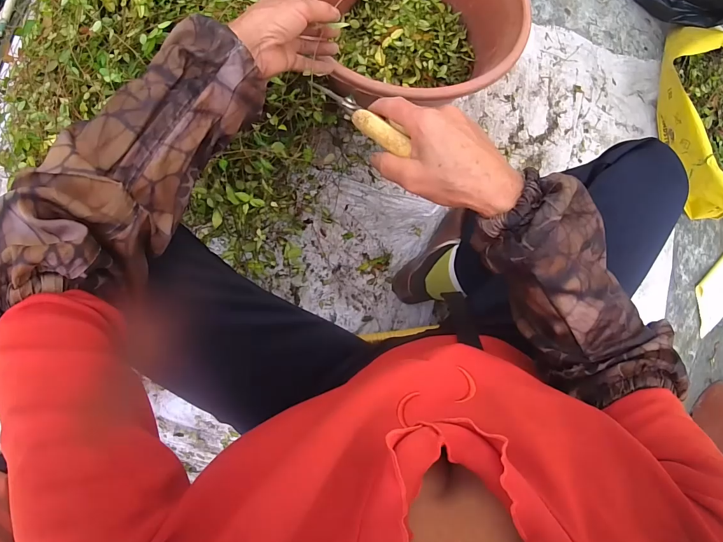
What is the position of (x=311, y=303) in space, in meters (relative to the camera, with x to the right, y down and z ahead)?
(-0.087, 0.057, 0.680)

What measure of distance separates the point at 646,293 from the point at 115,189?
897mm

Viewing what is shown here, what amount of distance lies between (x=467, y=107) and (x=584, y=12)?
0.426m

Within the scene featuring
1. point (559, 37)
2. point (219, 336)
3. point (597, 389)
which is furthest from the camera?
point (559, 37)

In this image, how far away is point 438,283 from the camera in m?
0.537

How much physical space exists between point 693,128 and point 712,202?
181 mm

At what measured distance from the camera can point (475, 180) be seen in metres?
0.262

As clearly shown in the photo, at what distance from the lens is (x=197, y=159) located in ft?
0.834

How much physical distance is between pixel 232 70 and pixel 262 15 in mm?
71

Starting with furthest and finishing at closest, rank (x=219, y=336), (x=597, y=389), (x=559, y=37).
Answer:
(x=559, y=37), (x=219, y=336), (x=597, y=389)

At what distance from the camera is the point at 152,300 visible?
0.320 meters

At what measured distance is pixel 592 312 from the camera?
27.2 cm

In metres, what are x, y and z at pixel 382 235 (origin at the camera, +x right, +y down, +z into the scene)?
(0.036, -0.059, 0.657)

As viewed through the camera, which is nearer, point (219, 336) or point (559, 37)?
point (219, 336)

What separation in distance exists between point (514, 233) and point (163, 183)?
243mm

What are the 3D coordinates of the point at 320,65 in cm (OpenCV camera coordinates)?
(-4.1, -20.0, 34.4)

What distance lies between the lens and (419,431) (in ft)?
0.654

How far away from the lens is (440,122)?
0.265 m

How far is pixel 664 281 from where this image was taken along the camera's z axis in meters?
0.683

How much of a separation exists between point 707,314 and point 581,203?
2.595ft

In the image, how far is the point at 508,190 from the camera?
0.861 feet

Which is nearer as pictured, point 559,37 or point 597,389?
point 597,389
